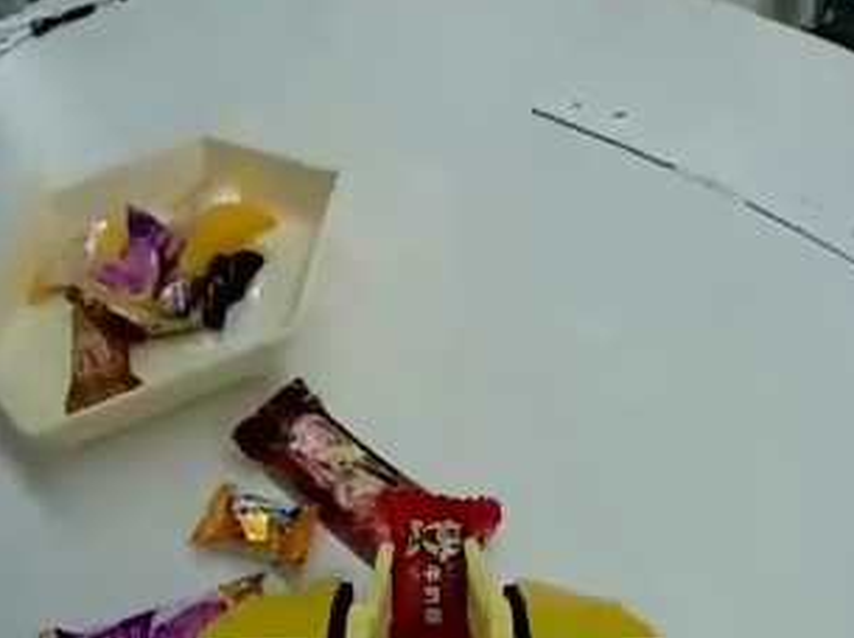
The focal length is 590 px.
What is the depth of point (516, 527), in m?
0.20
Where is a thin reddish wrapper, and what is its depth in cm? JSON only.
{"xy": [427, 524], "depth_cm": 13.7}
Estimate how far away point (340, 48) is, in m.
0.55
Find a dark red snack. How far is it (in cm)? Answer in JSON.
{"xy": [289, 432], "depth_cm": 21.0}
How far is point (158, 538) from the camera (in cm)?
19.2
